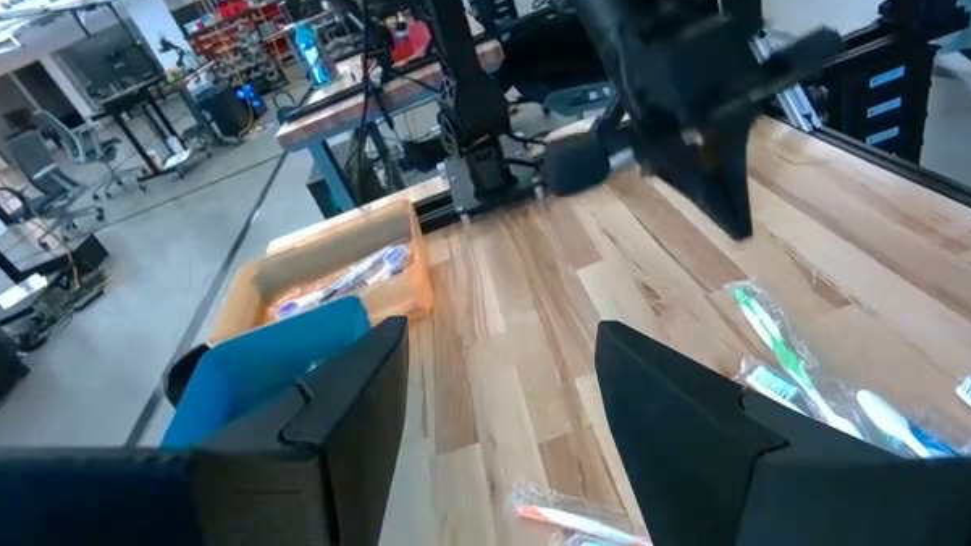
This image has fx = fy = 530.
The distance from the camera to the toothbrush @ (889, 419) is three hundred eleven millimetres.
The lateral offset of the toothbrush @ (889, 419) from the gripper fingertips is two hundred forty-six millimetres to the right.
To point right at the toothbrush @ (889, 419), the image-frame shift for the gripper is down.
